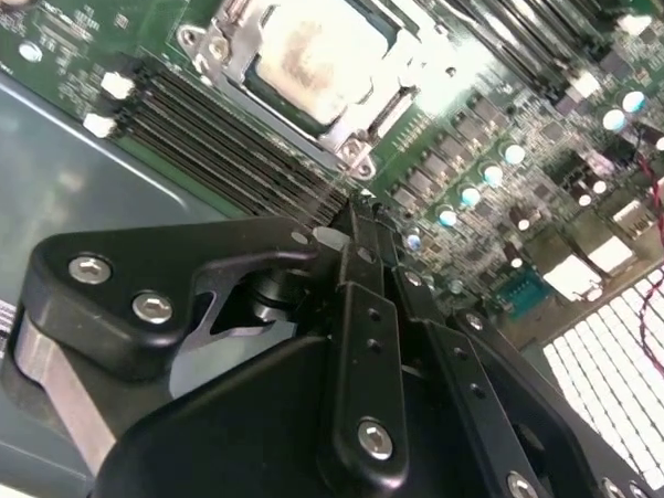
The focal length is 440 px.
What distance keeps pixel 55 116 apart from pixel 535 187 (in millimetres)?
222

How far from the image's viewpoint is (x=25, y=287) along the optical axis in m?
0.068

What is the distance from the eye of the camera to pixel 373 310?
0.309 ft

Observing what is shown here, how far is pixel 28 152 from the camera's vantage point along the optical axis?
0.194m

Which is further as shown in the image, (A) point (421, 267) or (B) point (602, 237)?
(A) point (421, 267)

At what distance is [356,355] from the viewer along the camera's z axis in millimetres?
78

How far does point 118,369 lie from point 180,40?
156mm

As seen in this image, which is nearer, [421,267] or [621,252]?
[621,252]

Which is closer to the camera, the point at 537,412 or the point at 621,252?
the point at 537,412

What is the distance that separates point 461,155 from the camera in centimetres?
19.7

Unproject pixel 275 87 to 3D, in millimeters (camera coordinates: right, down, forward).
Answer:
(-23, -67, 181)

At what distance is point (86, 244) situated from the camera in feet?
0.244

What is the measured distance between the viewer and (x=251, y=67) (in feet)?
0.588

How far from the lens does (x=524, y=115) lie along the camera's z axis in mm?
190

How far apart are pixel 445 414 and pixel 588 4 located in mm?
167

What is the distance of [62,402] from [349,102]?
152 millimetres

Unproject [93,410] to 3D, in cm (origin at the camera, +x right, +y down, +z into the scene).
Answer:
(-3.4, 2.3, 6.3)
